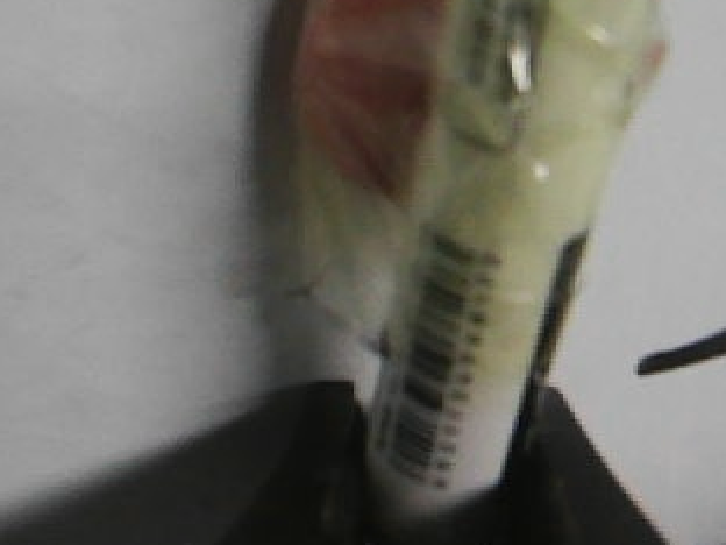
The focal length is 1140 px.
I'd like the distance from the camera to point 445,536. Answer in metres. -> 0.098 m
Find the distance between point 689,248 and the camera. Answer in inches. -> 5.0 in
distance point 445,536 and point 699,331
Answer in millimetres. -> 52 mm
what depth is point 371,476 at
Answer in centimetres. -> 10.0 cm
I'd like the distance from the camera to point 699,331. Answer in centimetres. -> 13.5 cm
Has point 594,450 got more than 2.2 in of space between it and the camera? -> yes
